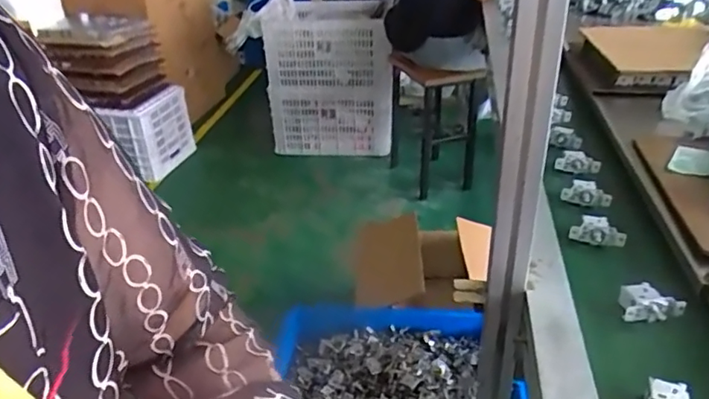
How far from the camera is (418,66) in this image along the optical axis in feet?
7.071

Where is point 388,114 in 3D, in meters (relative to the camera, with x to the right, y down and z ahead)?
(0.152, -0.382, 2.515)

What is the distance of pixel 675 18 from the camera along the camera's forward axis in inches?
78.51

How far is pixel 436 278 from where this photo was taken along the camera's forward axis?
148.2 centimetres

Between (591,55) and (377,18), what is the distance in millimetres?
1171

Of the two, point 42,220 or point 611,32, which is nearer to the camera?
point 42,220

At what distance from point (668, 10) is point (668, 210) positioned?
5.382 ft

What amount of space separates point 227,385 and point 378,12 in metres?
2.214

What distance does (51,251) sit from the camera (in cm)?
20.4

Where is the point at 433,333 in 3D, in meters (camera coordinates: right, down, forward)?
(0.182, 0.311, 1.297)

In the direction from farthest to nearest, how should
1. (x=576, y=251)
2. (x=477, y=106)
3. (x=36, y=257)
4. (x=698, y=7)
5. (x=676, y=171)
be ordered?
(x=477, y=106), (x=698, y=7), (x=676, y=171), (x=576, y=251), (x=36, y=257)

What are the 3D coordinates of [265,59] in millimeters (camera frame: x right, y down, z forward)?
(-395, -619, 2488)

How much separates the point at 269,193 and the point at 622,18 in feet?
4.794

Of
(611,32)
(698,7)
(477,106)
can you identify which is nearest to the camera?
(611,32)

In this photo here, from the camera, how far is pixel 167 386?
32.7 centimetres

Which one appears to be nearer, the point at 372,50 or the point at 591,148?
the point at 591,148

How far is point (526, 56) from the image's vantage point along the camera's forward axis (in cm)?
41.3

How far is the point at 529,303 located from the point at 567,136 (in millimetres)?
468

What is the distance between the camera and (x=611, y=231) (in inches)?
28.40

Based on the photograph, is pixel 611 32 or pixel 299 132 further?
pixel 299 132

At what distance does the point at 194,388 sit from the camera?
327mm

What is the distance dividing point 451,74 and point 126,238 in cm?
200.6

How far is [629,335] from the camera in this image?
602mm
